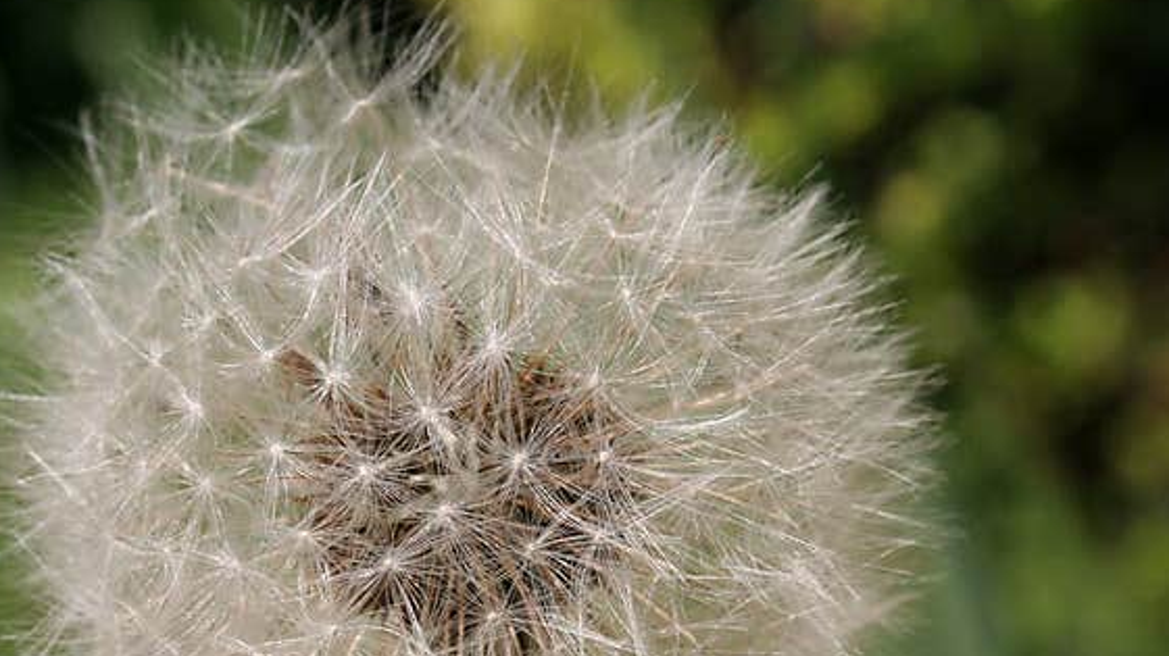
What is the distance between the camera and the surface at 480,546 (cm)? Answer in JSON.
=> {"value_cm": 15.8}
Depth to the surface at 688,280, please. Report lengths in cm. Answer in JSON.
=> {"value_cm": 16.4}
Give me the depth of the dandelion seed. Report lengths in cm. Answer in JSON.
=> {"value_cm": 15.7}
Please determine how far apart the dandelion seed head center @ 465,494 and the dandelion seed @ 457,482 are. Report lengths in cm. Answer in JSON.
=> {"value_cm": 0.1}
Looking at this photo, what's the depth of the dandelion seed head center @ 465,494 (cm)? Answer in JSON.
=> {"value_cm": 15.7}
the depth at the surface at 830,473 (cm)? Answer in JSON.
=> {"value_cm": 15.8}
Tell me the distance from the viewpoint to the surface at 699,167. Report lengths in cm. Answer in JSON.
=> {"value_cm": 16.8}
